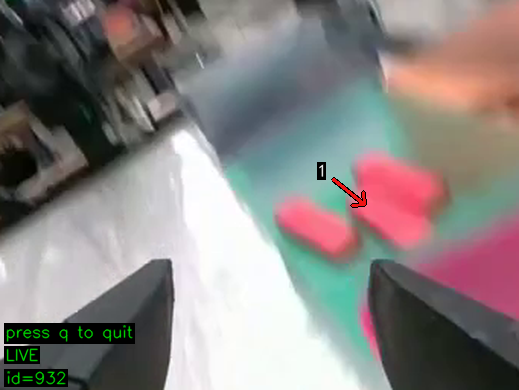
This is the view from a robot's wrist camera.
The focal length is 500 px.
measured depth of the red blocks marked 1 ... 326 mm.
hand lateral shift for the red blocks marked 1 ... 84 mm right.
